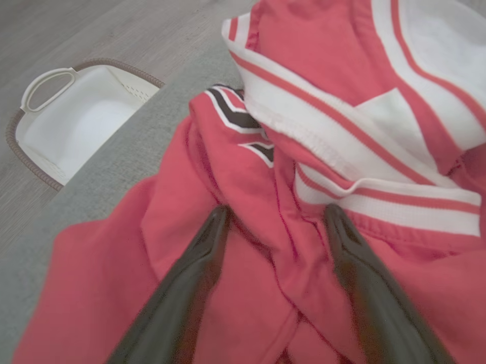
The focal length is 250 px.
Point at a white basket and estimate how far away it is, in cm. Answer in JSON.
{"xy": [74, 121], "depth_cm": 46.7}
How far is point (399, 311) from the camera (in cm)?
6.2
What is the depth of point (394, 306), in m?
0.063
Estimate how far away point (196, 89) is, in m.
0.166
